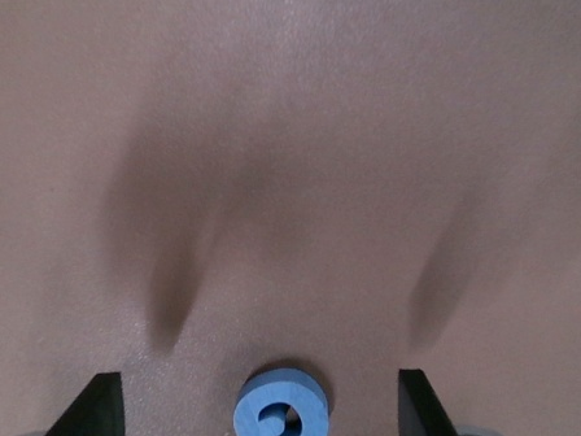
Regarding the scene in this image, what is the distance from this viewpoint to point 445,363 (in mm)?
172

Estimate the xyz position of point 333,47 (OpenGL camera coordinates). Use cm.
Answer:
(1.3, 5.1, -14.9)

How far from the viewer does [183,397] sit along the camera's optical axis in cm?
17.6

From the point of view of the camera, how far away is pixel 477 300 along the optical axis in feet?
0.548

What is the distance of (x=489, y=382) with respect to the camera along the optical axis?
0.570 ft

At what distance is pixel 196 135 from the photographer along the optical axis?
15.6 centimetres

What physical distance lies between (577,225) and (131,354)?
0.154m

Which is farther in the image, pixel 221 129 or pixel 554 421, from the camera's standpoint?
pixel 554 421

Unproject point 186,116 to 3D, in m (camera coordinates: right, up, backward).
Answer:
(-0.032, 0.032, -0.154)

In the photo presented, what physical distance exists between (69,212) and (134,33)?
0.060 meters

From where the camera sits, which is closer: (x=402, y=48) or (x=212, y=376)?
(x=402, y=48)

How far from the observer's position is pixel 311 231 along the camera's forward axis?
0.162 m

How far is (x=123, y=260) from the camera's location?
0.165 metres

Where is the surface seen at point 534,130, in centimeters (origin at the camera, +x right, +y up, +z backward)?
(7.6, 2.7, -15.4)

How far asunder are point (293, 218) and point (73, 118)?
0.248 feet

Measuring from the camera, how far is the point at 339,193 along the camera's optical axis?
159 millimetres

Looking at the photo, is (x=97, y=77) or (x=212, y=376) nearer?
(x=97, y=77)

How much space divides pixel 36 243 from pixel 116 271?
2.7 cm

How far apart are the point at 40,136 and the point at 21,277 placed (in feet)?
0.156

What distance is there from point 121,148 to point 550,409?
0.170 meters

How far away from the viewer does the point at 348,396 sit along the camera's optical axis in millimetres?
175
